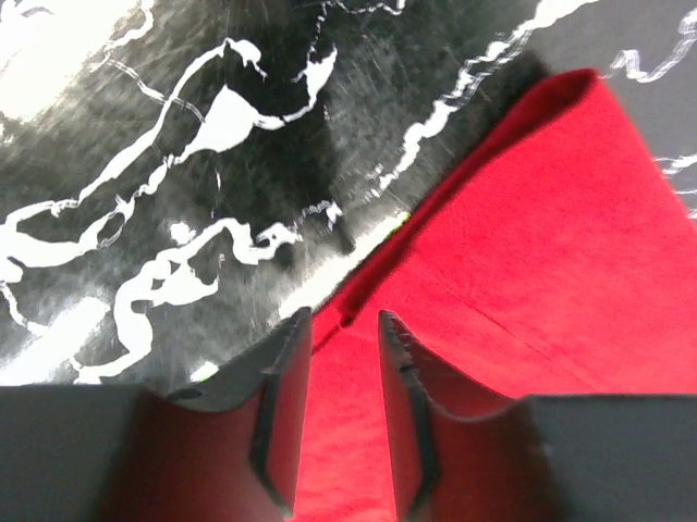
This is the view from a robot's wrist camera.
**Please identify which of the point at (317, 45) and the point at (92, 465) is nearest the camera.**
point at (92, 465)

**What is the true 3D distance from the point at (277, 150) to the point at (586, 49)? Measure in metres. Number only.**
0.105

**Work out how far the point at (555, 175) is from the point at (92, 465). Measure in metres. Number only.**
0.165

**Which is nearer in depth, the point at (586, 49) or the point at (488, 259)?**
point at (586, 49)

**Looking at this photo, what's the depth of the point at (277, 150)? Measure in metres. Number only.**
0.131

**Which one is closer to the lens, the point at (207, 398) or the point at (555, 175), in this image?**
point at (207, 398)

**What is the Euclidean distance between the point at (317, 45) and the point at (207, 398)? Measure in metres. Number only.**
0.096

